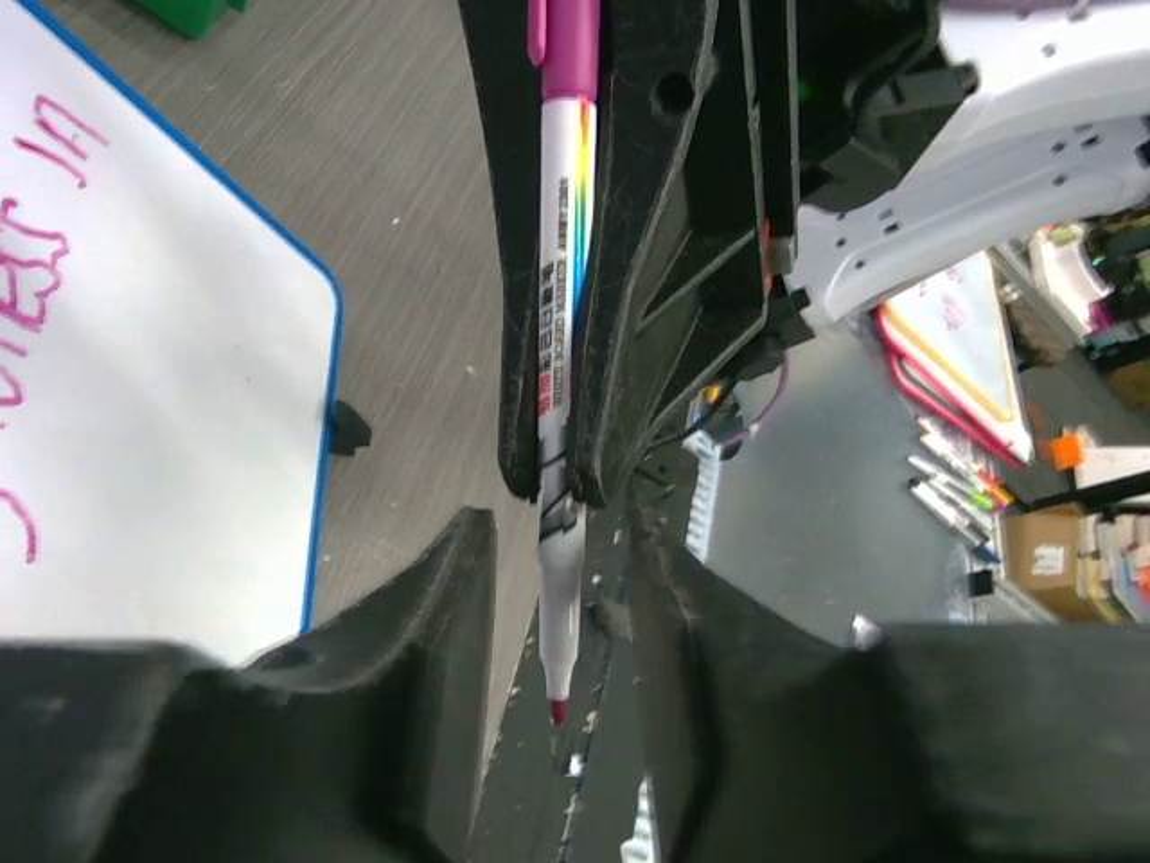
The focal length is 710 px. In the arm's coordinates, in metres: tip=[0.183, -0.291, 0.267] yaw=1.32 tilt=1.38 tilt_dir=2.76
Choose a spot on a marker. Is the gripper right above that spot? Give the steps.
Marker: at (561, 26)
Spot straight below the gripper: (561, 521)
Error right in the picture ≈ -0.030 m
Error up in the picture ≈ 0.081 m
Picture right, in the arm's axes = (cos(yaw), sin(yaw)) = (cos(1.32), sin(1.32)) = (0.248, 0.969)
Picture up, in the arm's axes = (-sin(yaw), cos(yaw)) = (-0.969, 0.248)
Move = error right × picture right + error up × picture up = -0.030 × (0.248, 0.969) + 0.081 × (-0.969, 0.248) = (-0.086, -0.009) m
New position = tip + move = (0.183, -0.291) + (-0.086, -0.009) = (0.097, -0.300) m
Distance to move = √((-0.086)² + (-0.009)²) = 0.086 m
Lined up (within 0.02 m)? 0.086 ≥ 0.02, so no
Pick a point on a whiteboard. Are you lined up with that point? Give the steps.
Whiteboard: at (169, 324)
Spot straight below the gripper: (561, 521)
Error right in the picture ≈ -0.081 m
Error up in the picture ≈ 0.116 m
Picture right, in the arm's axes = (cos(yaw), sin(yaw)) = (cos(1.32), sin(1.32)) = (0.248, 0.969)
Picture up, in the arm's axes = (-sin(yaw), cos(yaw)) = (-0.969, 0.248)
Move = error right × picture right + error up × picture up = -0.081 × (0.248, 0.969) + 0.116 × (-0.969, 0.248) = (-0.132, -0.050) m
New position = tip + move = (0.183, -0.291) + (-0.132, -0.050) = (0.051, -0.341) m
Distance to move = √((-0.132)² + (-0.050)²) = 0.141 m
Lined up (within 0.02 m)? 0.141 ≥ 0.02, so no
